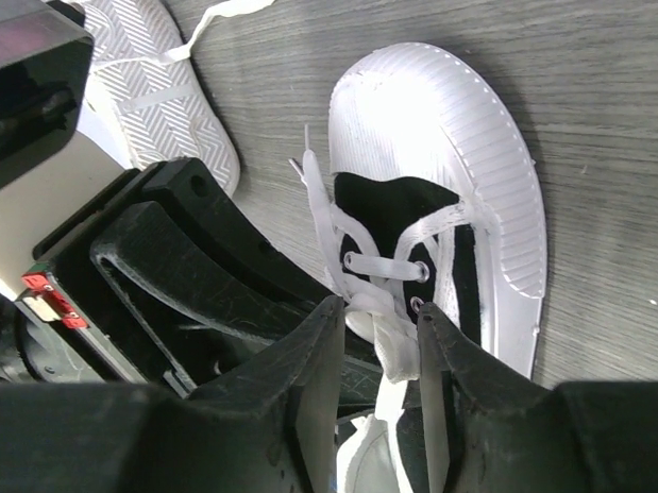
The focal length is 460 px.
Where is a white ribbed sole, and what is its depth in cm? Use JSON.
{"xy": [421, 122], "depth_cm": 16.0}
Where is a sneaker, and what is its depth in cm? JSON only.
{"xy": [431, 227], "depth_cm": 16.8}
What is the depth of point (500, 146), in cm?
16.2
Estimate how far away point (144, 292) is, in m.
0.134
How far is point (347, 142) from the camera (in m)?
0.191
